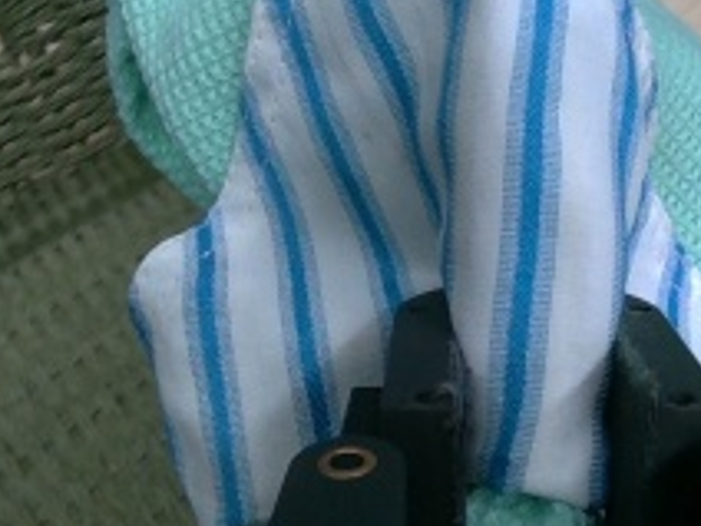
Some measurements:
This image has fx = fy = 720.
### So how far away from us is the point at x=289, y=253 in this picture?
A) 5.3 cm
B) 11.5 cm
B

### Estimate the distance that separates the point at x=322, y=415 and the point at x=295, y=150.
A) 4.1 cm
B) 15.5 cm
C) 7.9 cm
A

### Need depth of the point at x=322, y=415 from the camera.
A) 22.7 cm
B) 10.9 cm
B

### Is the point at x=295, y=150 or is the point at x=530, y=521 the farther one from the camera?
A) the point at x=295, y=150
B) the point at x=530, y=521
A

### Looking at this photo, what's the depth of the point at x=219, y=239?
A) 11.5 cm
B) 23.5 cm
C) 47.9 cm
D) 97.7 cm
A

### Work out whether the point at x=593, y=31 or the point at x=329, y=511 is the more distant one.
A) the point at x=329, y=511
B) the point at x=593, y=31
B

### how far away is the point at x=289, y=253 from the point at x=593, y=31
A) 11.7 cm
B) 5.5 cm
C) 24.9 cm
D) 2.6 cm
B

### I'm wondering how far the point at x=219, y=239 is from the point at x=329, y=511.
A) 1.5 cm
B) 3.0 cm
C) 6.0 cm
C

